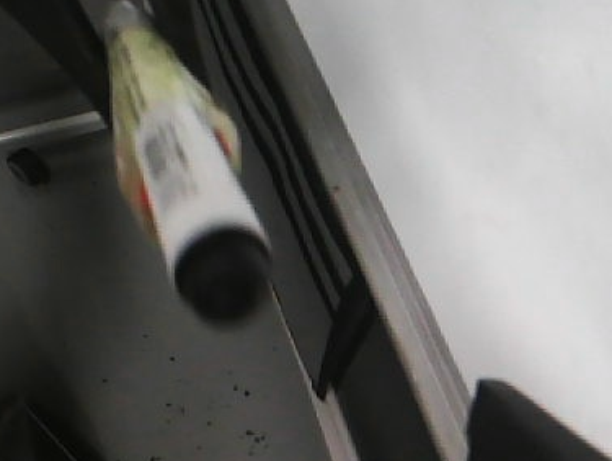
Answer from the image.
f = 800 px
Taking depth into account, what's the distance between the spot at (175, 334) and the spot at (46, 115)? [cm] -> 44.2 cm
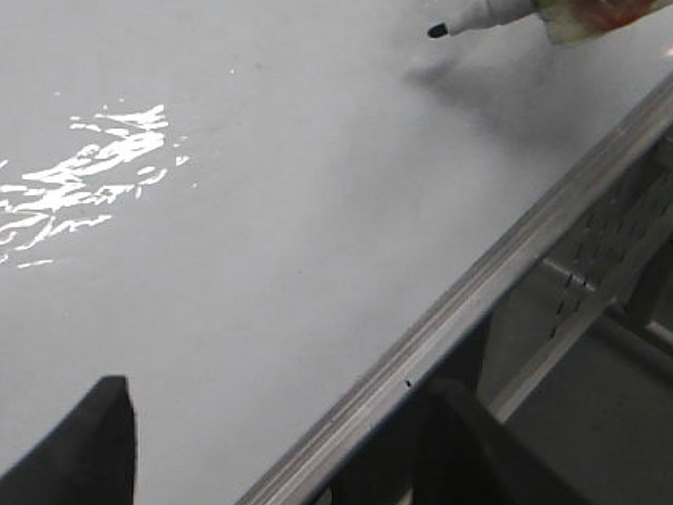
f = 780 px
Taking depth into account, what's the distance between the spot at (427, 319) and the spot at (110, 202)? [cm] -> 14.0 cm
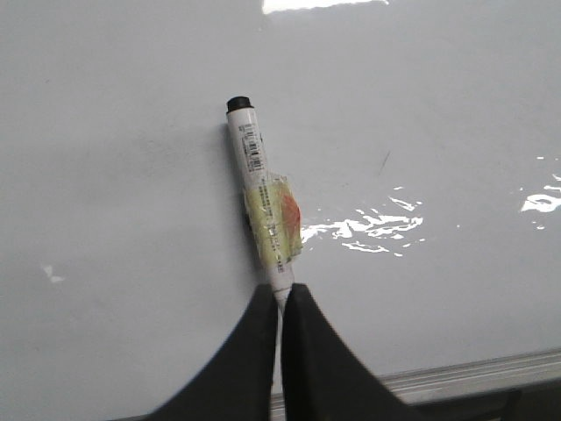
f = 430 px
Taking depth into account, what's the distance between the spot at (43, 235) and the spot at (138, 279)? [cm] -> 5.7 cm
